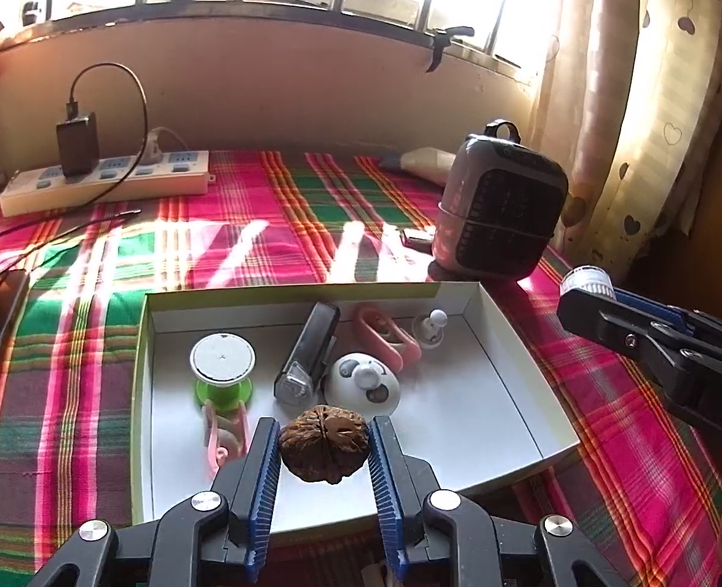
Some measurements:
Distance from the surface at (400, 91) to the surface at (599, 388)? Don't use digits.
Forty-nine centimetres

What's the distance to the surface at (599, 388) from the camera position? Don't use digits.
Twenty-eight centimetres

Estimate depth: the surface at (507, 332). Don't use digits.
Twenty-six centimetres

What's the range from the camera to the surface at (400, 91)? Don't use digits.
Fifty-four centimetres

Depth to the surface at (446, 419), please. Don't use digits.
Twenty-two centimetres

